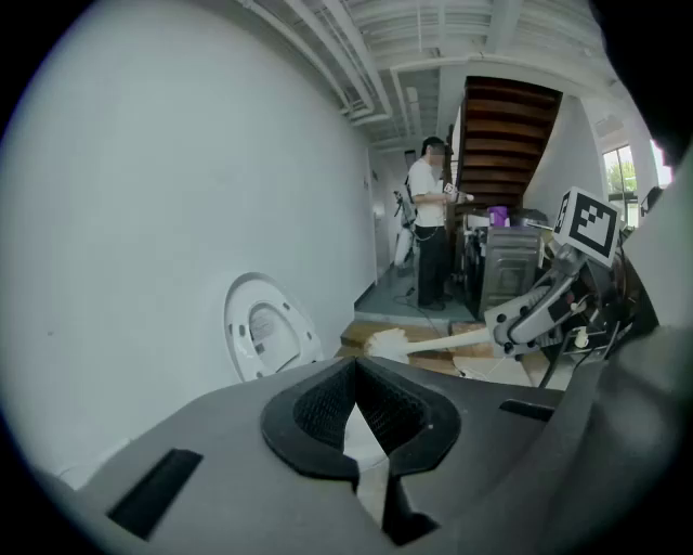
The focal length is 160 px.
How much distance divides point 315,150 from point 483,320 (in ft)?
7.071

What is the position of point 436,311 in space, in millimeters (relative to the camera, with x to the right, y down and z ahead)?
(953, 396, 1638)

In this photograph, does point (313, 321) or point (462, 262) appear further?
point (462, 262)

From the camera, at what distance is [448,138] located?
207.0cm

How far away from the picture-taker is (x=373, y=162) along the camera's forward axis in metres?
2.553

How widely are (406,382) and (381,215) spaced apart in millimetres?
3149

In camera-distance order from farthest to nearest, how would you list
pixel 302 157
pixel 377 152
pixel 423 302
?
pixel 377 152, pixel 423 302, pixel 302 157

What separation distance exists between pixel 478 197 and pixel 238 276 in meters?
3.624

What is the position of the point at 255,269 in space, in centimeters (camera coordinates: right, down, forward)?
(-46.6, -3.0, 73.9)

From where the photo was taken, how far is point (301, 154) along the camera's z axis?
1003mm

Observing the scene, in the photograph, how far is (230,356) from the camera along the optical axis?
45.5 centimetres

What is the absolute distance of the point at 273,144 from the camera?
30.19 inches

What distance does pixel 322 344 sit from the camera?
1.280 m

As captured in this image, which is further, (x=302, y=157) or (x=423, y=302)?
(x=423, y=302)

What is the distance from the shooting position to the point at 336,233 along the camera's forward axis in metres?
1.480

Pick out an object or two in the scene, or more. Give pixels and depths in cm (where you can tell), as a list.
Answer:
- lid (265, 325): 67.6 cm
- person (431, 222): 138.1 cm
- brush (391, 346)

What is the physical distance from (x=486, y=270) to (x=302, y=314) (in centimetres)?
149.3

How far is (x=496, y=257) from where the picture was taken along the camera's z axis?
1.103 m
